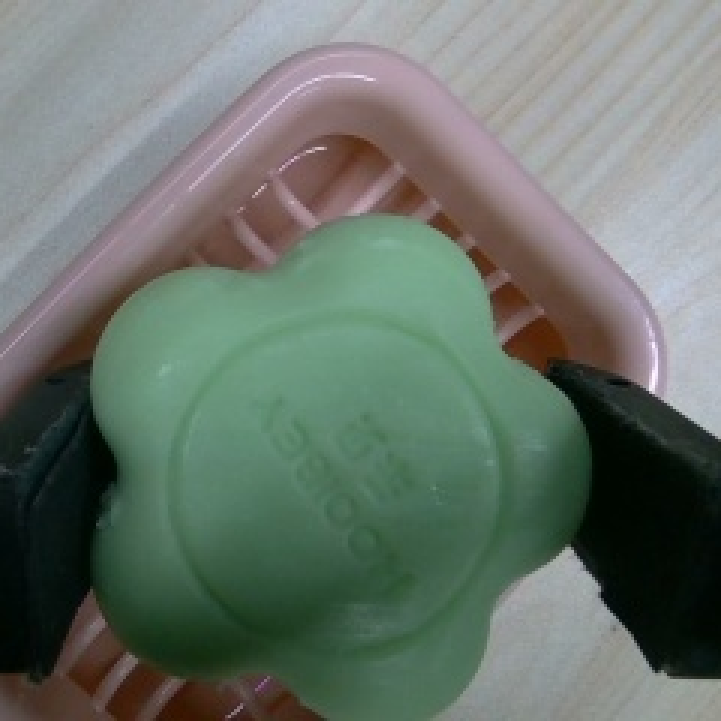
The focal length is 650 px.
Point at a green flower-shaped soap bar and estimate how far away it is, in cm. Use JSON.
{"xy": [352, 458], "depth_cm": 7.0}
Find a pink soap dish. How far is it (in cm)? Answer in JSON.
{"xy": [346, 139], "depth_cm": 11.7}
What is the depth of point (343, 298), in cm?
7.1
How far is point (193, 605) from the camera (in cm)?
7.1
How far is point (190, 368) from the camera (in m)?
0.071
